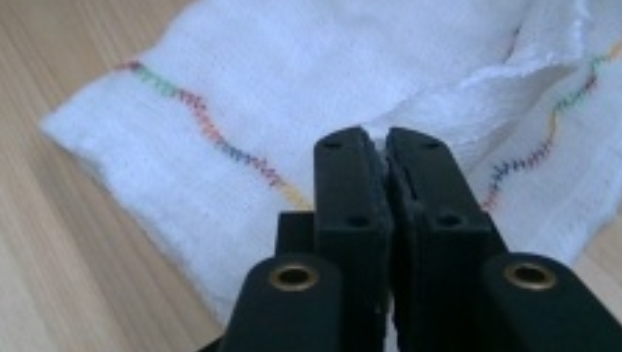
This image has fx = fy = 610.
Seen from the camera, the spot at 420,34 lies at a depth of 7.8 inches.
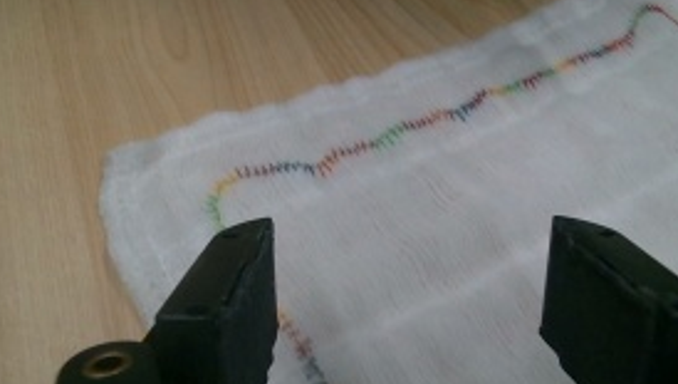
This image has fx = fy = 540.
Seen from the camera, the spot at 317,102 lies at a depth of 7.7 inches.
